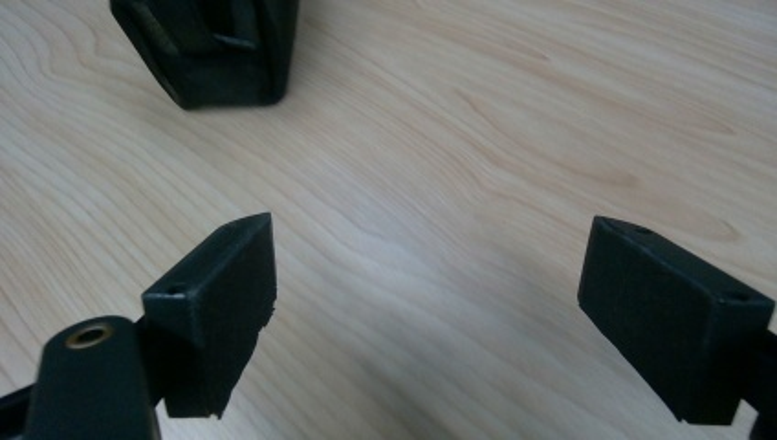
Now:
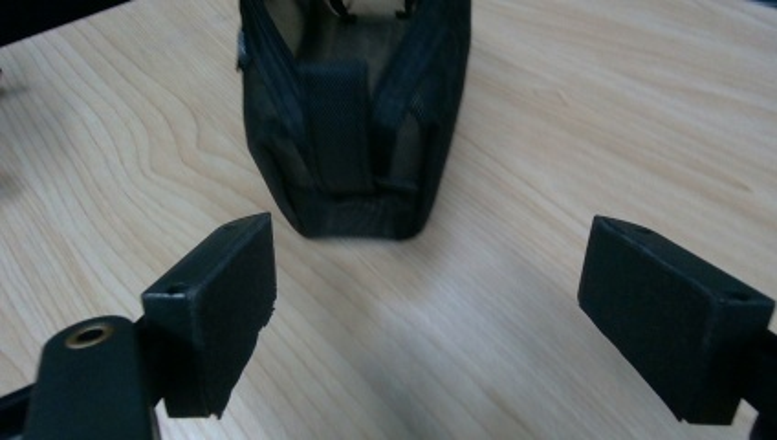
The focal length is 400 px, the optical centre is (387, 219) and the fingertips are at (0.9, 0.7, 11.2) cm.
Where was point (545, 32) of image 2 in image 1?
out of view
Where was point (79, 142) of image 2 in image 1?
out of view
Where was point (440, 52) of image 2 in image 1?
out of view
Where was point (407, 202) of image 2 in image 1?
[259, 67]
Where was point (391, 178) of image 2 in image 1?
[234, 37]
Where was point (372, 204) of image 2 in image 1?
[228, 68]
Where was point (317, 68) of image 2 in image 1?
out of view
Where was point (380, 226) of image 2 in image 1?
[242, 92]
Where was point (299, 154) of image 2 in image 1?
[151, 13]
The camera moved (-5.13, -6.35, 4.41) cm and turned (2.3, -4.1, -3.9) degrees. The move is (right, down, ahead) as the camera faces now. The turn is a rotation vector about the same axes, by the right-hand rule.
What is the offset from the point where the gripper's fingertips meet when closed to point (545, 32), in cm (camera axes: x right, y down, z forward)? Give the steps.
Same point in image 1: out of view, so can't triangulate
Depth ~ 27.1 cm
Right of the camera ~ 10.8 cm
Down from the camera ~ -12.8 cm
From the fingertips = (right, down, depth) - fingertips = (10.8, -12.8, 27.1) - (0.9, 0.7, 11.2) = (9.9, -13.5, 15.9) cm
Between the fingers? no
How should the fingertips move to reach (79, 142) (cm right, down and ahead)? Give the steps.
Same point in image 1: out of view, so can't triangulate
Depth ~ 21.9 cm
Right of the camera ~ -17.1 cm
Down from the camera ~ -4.3 cm
From the fingertips = (right, down, depth) - fingertips = (-17.1, -4.3, 21.9) - (0.9, 0.7, 11.2) = (-18.0, -5.0, 10.7) cm
Between the fingers? no
